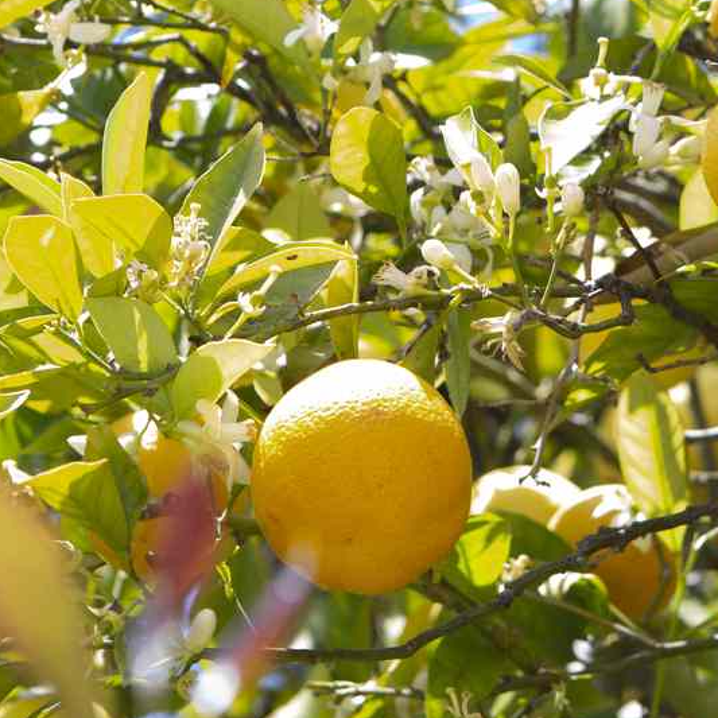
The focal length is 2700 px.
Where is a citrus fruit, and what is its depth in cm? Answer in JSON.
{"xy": [360, 477], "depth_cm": 83.6}
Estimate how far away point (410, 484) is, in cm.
84.5
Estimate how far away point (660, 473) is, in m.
1.12
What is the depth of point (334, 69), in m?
1.01
